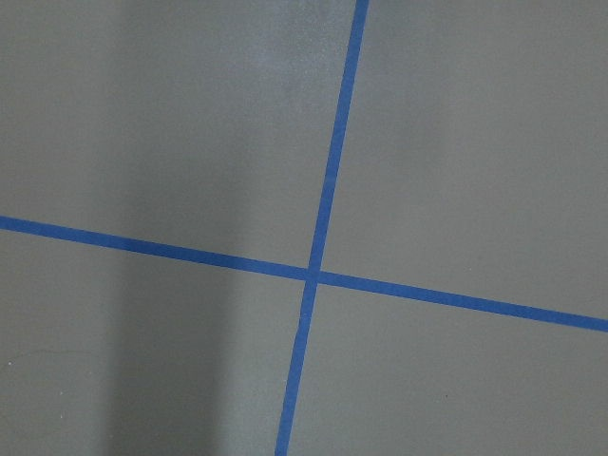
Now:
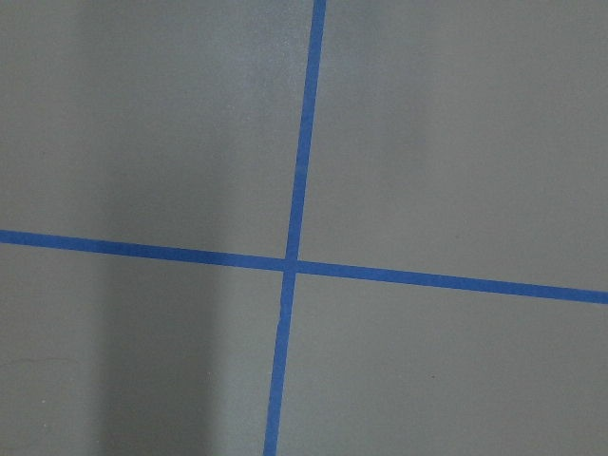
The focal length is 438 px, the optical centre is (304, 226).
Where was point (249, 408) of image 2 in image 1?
[262, 414]
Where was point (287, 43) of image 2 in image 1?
[324, 55]
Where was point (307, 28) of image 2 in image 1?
[345, 41]
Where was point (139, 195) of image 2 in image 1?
[168, 196]
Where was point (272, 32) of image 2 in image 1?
[310, 43]
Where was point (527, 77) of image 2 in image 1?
[560, 104]
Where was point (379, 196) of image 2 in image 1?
[405, 212]
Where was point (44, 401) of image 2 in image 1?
[60, 393]
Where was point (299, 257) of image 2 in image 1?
[322, 268]
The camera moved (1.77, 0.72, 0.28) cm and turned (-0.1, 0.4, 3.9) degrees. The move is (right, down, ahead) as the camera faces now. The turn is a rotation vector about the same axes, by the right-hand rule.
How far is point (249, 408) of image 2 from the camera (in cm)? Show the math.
Same point in image 1: (262, 414)
Lens distortion: small
With the camera's turn undone = (262, 414) rotated by (0.1, -0.4, -3.9) degrees = (272, 416)
Disparity in x = 272 - 249 = 23 px
Pixels from centre = 272 - 304 = -32 px
Depth = (focal length · move right - pixels from centre · move ahead) / disparity = (438 · 1.77 - (-32) · 0.28) / 23 = (775.26 - (-8.96)) / 23 = 784.22 / 23 = 34.1 cm
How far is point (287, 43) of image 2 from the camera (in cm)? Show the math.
Same point in image 1: (324, 55)
Lens distortion: small
With the camera's turn undone = (324, 55) rotated by (0.1, -0.4, -3.9) degrees = (309, 53)
Disparity in x = 309 - 287 = 22 px
Pixels from centre = 309 - 304 = 5 px
Depth = (focal length · move right - pixels from centre · move ahead) / disparity = (438 · 1.77 - 5 · 0.28) / 22 = (775.26 - 1.4) / 22 = 773.86 / 22 = 35.2 cm
